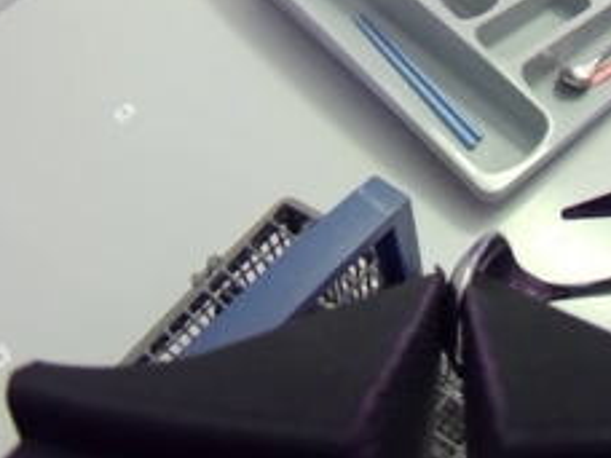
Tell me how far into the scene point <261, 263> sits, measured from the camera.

Approx. 11.8in.

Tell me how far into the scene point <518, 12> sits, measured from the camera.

Approx. 18.6in.

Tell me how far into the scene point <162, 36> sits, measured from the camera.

Approx. 22.0in.

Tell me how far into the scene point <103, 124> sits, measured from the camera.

Approx. 20.2in.

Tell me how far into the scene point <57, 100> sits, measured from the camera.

Approx. 21.1in.

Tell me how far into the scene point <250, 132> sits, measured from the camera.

Approx. 19.2in.

